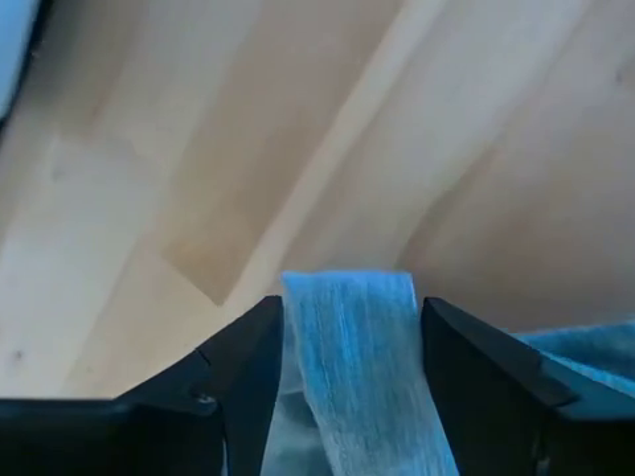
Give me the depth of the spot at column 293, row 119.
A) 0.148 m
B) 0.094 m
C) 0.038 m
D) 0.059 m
A) 0.148 m
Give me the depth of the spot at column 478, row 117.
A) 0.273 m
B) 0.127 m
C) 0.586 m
B) 0.127 m
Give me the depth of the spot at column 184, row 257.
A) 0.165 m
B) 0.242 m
A) 0.165 m
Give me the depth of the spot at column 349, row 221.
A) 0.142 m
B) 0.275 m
A) 0.142 m
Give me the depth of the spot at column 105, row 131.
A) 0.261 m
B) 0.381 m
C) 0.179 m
C) 0.179 m
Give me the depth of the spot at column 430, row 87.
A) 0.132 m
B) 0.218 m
A) 0.132 m
